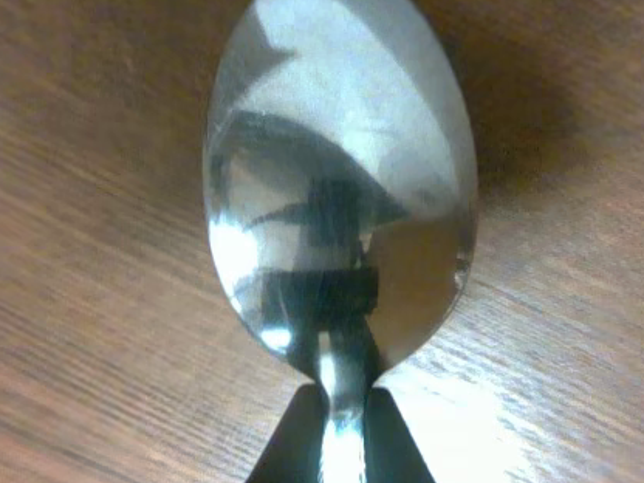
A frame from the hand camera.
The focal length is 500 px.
measured distance pixel (112, 404) to pixel (550, 324) (millimeters) = 100
line length pixel (376, 277) to pixel (570, 209) (millimeters) = 45
nearest to cam (pixel (28, 386)|pixel (643, 369)) = pixel (643, 369)
pixel (570, 209) range from camera (millimeters) = 95
sensor-to-pixel (112, 404) distance (millimeters) = 120
range pixel (643, 369) to pixel (28, 386) (millimeters) = 137
camera range gap pixel (102, 203) over pixel (376, 277) (millimeters) = 29
pixel (550, 324) z-depth (millimeters) = 101
